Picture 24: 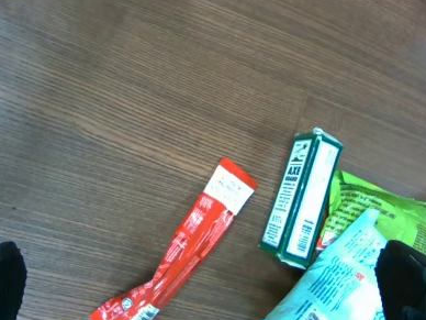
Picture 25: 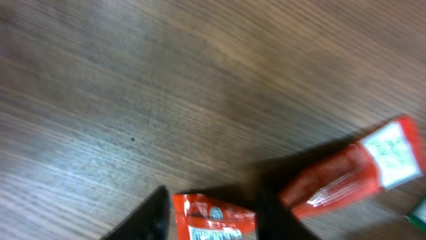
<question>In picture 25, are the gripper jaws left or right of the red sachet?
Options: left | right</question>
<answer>left</answer>
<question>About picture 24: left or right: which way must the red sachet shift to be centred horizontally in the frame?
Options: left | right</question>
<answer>right</answer>
